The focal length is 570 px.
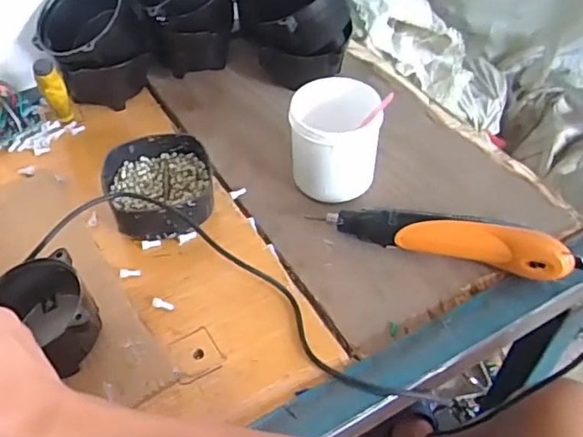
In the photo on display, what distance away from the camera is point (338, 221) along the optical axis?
23.99 inches

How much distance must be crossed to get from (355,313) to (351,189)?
0.495 ft

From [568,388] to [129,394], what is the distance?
1.423 ft

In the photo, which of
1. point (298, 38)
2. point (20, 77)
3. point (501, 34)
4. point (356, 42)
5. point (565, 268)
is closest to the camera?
point (565, 268)

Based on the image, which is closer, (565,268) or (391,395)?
(391,395)

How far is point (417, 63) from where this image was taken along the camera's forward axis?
1.086m

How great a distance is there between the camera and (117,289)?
564 millimetres

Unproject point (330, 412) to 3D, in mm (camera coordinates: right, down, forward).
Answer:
(33, 166, 490)

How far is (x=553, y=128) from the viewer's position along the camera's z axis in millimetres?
1552

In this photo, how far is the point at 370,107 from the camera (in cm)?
61.1

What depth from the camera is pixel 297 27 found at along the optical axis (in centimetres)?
69.8

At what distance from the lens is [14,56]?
30.95 inches

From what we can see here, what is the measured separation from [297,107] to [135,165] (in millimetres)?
205

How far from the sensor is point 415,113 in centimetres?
75.7

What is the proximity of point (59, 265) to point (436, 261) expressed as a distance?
37.3 cm

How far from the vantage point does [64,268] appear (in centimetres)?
51.2

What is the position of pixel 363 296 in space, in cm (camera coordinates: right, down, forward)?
(7.1, 7.8, 57.4)

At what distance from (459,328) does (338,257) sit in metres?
0.137

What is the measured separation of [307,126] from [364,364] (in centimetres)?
24.5

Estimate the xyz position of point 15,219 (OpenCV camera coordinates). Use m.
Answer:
(-0.324, 0.001, 0.643)

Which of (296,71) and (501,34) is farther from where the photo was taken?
(501,34)

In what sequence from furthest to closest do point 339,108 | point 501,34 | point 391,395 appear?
point 501,34 > point 339,108 > point 391,395
